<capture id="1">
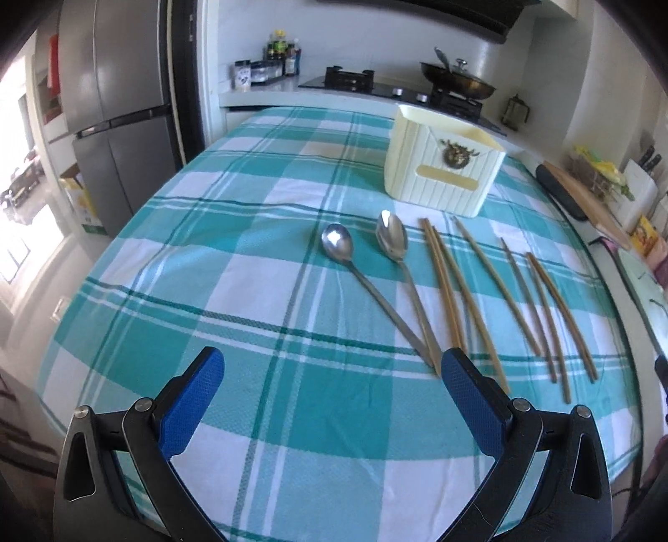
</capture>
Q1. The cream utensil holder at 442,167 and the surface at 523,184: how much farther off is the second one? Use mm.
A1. 209 mm

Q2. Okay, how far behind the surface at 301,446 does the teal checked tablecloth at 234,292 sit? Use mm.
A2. 81 mm

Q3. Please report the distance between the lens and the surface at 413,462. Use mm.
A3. 148 mm

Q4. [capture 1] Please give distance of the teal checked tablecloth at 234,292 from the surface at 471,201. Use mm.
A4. 345 mm

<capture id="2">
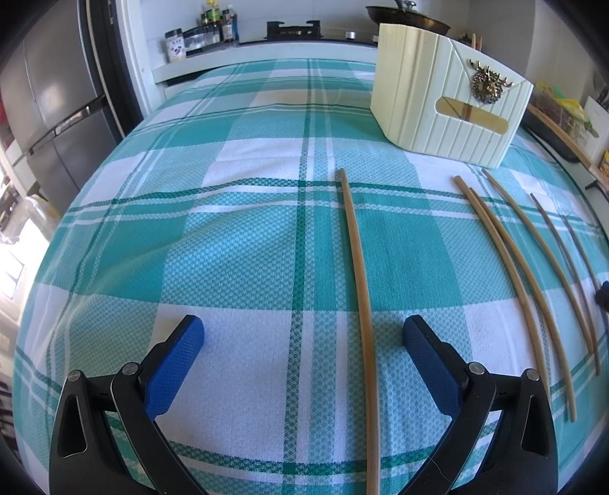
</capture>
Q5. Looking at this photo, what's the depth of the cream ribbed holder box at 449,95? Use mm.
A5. 141 mm

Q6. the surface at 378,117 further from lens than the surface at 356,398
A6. yes

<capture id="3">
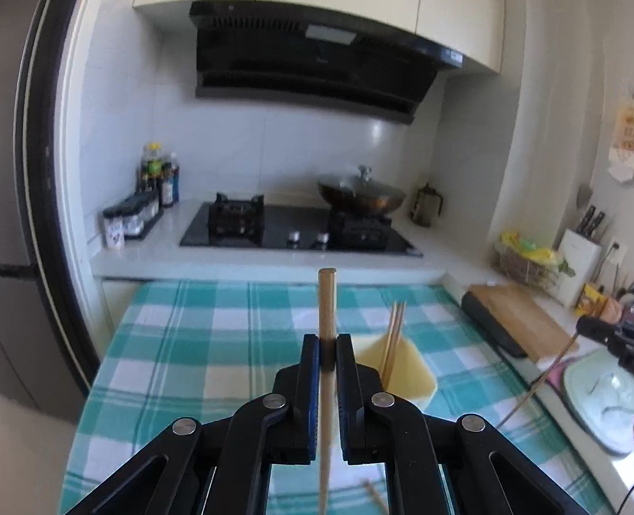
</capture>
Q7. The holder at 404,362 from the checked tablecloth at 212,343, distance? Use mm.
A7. 356 mm

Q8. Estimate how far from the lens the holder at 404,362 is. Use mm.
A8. 406 mm

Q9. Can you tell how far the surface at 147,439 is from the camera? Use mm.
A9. 309 mm

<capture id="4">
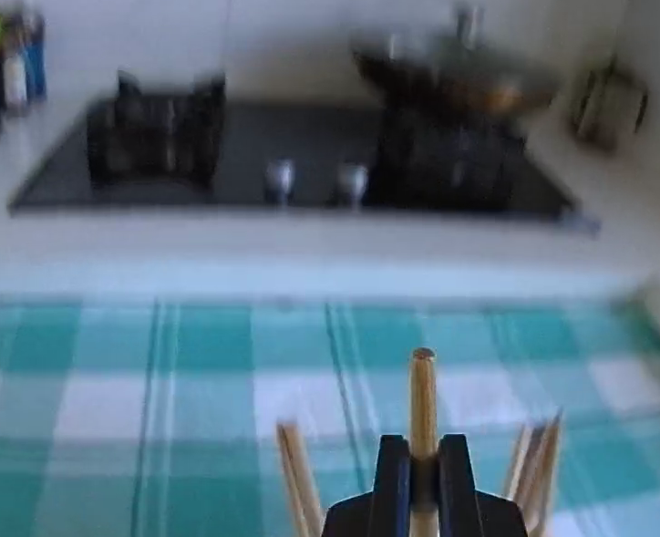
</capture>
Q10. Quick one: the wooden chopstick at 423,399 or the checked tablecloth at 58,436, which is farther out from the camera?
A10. the checked tablecloth

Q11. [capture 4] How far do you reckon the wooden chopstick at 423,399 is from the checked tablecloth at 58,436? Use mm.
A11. 386 mm

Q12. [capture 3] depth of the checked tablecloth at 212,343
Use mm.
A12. 525 mm

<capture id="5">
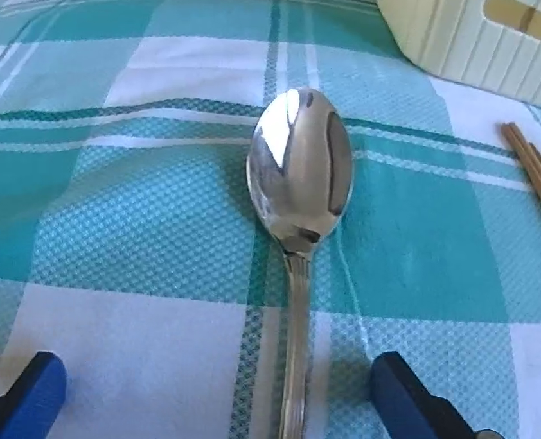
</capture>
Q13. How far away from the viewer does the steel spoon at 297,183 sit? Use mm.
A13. 138 mm

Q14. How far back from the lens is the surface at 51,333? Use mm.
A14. 109 mm

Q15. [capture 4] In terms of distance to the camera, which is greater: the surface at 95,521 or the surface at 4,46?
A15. the surface at 4,46

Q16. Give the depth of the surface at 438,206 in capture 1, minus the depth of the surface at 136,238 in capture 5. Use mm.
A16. 225 mm

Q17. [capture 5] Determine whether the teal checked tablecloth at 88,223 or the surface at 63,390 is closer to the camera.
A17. the surface at 63,390

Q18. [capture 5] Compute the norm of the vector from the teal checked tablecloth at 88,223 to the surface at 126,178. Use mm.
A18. 24 mm

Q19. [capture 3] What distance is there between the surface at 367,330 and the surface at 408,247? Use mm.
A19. 436 mm

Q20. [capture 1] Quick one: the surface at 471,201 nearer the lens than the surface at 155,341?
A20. no

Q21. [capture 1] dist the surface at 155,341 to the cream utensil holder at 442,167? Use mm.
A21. 393 mm

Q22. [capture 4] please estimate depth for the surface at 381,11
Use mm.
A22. 972 mm

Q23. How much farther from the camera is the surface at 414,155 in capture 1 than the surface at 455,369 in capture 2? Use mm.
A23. 243 mm

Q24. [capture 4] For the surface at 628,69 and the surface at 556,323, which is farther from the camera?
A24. the surface at 628,69

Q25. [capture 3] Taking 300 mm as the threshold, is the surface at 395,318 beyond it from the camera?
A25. yes

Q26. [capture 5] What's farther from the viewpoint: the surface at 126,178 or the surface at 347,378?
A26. the surface at 126,178

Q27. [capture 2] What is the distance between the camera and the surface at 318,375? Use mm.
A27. 96 mm

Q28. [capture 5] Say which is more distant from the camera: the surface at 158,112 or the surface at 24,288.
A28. the surface at 158,112

